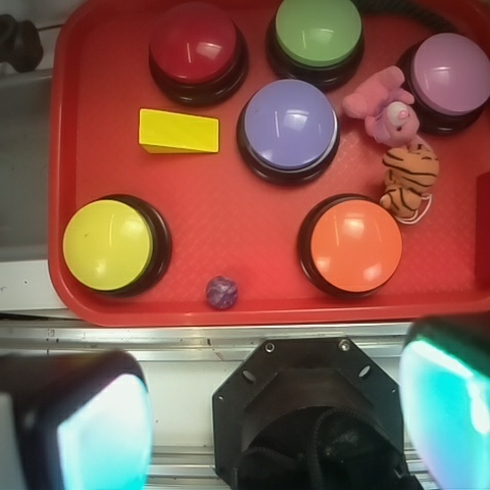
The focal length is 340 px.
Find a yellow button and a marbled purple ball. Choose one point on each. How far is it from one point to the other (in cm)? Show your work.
Yellow button: at (109, 243), depth ≈ 24.7 cm
Marbled purple ball: at (222, 292), depth ≈ 26.2 cm
Difference in the image plane ≈ 9.0 cm
Depth difference = 26.2 - 24.7 = 1.5 cm
Straight-line distance = √(difference in the image plane² + depth difference²) = √(9.0² + 1.5²) = 9.1 cm
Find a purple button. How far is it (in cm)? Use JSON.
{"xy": [291, 125], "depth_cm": 25.9}
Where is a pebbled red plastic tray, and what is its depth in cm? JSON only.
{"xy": [101, 163], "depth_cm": 28.6}
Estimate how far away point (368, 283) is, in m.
0.259
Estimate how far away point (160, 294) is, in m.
0.283
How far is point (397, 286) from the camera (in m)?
0.291
